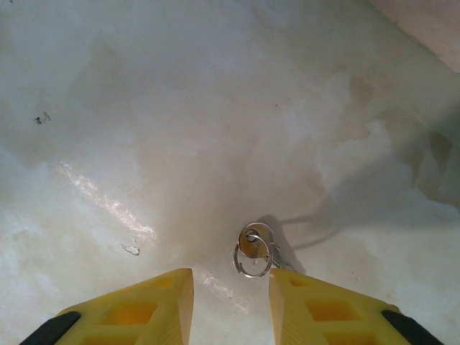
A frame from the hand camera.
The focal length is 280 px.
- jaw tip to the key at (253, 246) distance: 2 centimeters
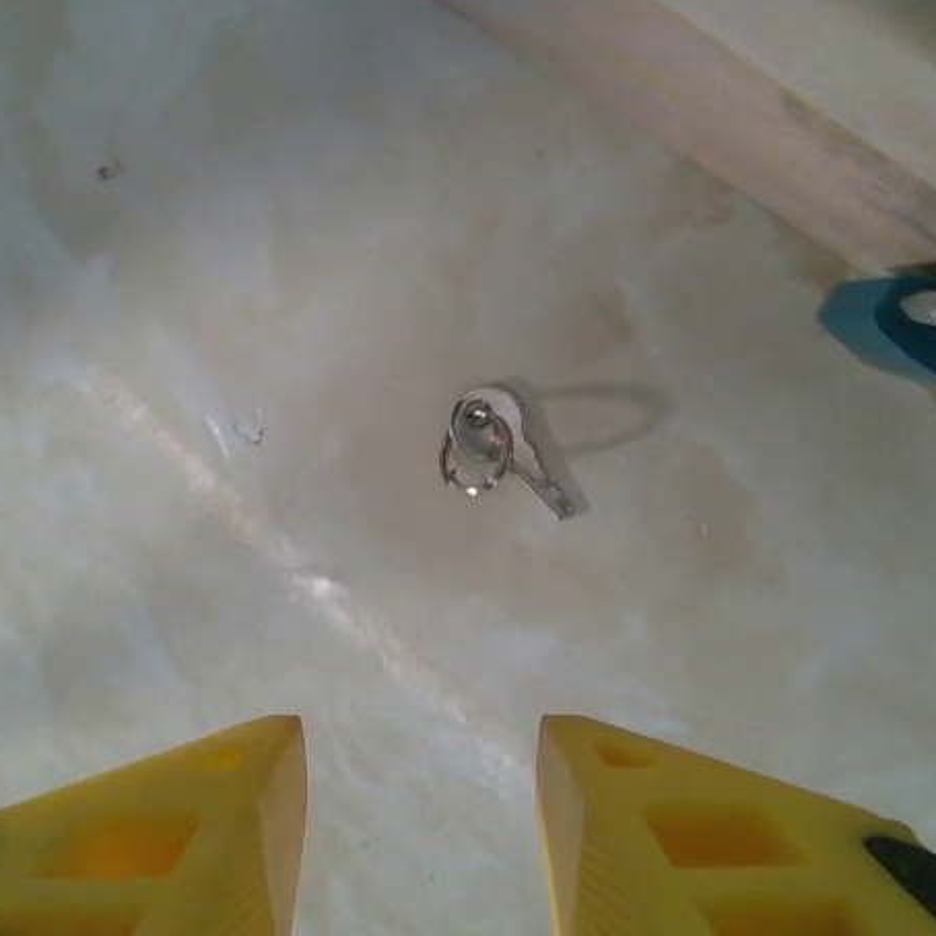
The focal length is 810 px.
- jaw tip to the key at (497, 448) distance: 7 centimeters
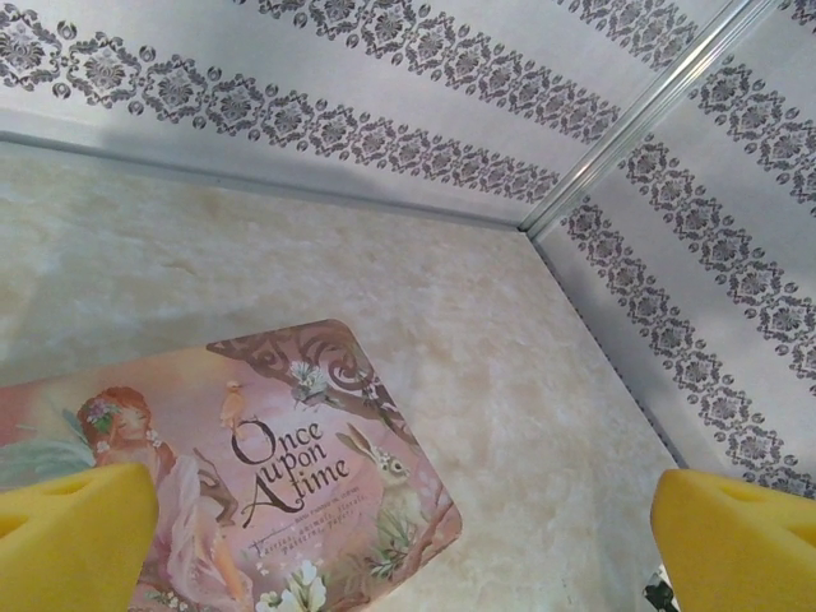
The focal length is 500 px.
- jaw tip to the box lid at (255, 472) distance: 21 centimeters
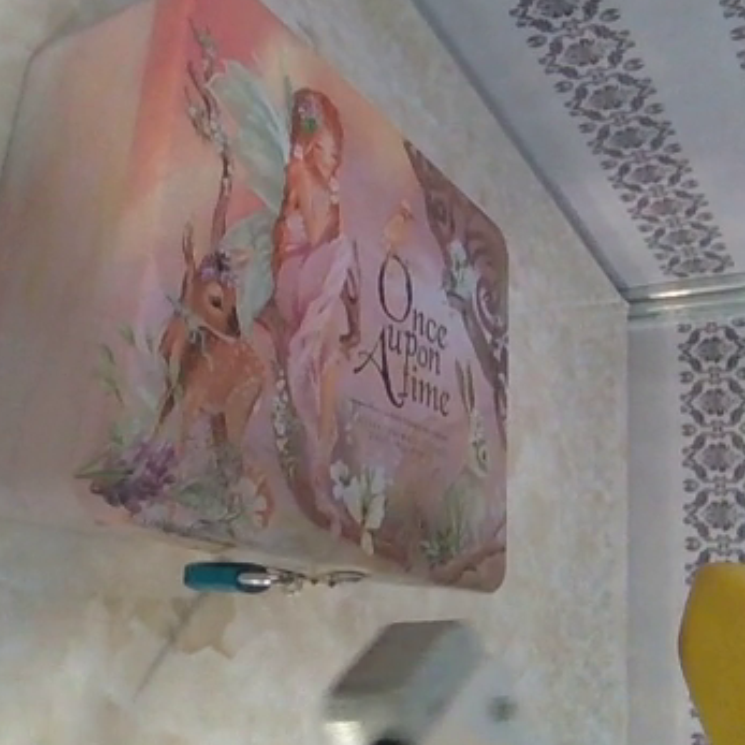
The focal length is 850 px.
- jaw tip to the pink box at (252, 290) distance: 17 centimeters
